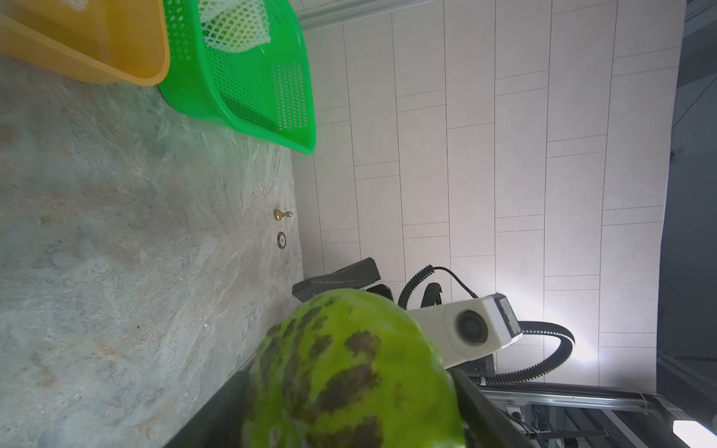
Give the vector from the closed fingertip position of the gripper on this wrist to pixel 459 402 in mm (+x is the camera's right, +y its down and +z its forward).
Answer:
(35, -2, -18)

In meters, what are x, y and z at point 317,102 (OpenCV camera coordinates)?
(-0.089, -0.353, 0.709)

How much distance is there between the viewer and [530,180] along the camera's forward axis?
2.049ft

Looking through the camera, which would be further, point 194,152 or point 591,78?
point 591,78

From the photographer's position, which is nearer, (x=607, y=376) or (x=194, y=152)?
(x=194, y=152)

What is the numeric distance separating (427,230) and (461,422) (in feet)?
2.15

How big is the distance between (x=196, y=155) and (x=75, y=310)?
8.74 inches

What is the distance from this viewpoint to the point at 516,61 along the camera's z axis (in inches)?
23.36

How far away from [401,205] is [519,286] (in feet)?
1.22

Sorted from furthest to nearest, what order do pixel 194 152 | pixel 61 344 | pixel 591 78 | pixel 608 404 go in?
pixel 608 404, pixel 591 78, pixel 194 152, pixel 61 344

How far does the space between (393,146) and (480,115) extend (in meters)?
0.22

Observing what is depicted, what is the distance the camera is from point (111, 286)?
9.66 inches

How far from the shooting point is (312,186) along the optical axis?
75.0cm

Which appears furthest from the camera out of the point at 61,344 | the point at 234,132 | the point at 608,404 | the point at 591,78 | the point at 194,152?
the point at 608,404

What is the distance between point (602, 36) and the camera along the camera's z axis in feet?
1.81

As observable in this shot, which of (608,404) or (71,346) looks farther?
(608,404)

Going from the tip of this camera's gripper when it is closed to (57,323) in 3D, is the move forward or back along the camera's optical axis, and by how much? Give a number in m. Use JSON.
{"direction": "forward", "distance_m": 0.110}

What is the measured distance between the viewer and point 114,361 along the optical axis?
24.4cm

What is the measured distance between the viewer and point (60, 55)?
0.560ft

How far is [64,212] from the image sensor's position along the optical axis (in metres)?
0.21

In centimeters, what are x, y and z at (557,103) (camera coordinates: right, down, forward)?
(49.2, -29.0, 58.8)

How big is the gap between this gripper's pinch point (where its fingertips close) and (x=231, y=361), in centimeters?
39.2

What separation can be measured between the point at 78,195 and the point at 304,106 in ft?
1.46

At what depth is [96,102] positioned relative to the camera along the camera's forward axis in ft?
0.79

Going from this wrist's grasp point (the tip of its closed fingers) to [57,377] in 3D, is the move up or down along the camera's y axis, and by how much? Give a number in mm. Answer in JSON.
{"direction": "down", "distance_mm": 58}

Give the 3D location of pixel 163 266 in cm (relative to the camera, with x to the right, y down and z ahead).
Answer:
(-22.1, 3.4, 30.0)

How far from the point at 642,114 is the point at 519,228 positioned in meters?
0.33
